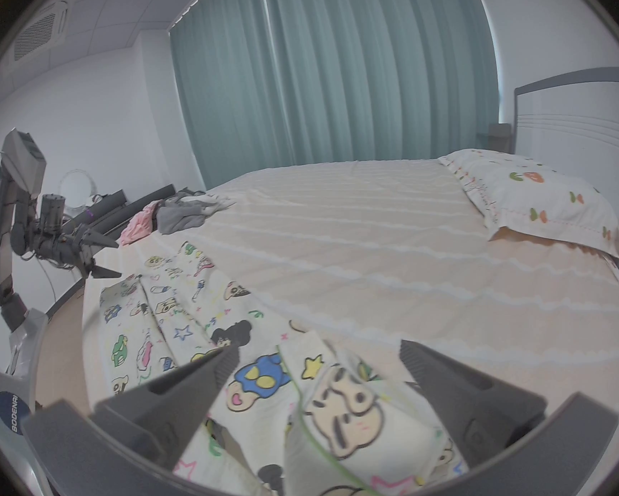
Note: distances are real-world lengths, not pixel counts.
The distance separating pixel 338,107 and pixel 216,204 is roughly 46.9 inches.
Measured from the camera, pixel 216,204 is 26.1 inches away.
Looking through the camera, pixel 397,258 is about 9.8 inches away.
